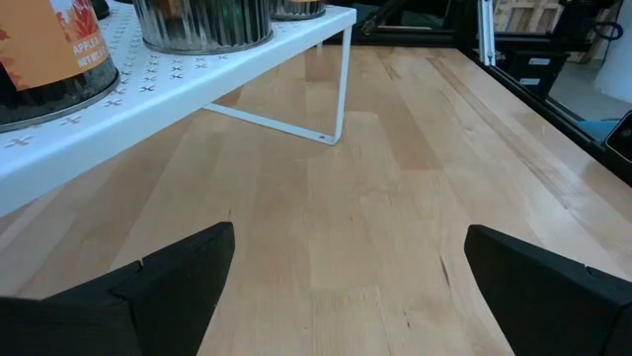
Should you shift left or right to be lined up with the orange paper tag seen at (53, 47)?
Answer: left
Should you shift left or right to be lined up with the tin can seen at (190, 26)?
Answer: left
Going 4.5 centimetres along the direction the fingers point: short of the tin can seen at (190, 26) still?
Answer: yep
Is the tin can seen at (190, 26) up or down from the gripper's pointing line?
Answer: up
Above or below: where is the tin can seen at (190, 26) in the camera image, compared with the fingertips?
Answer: above
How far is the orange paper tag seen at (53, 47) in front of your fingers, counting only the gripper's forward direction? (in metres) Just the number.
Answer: 0.014
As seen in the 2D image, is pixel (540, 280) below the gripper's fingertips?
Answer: yep
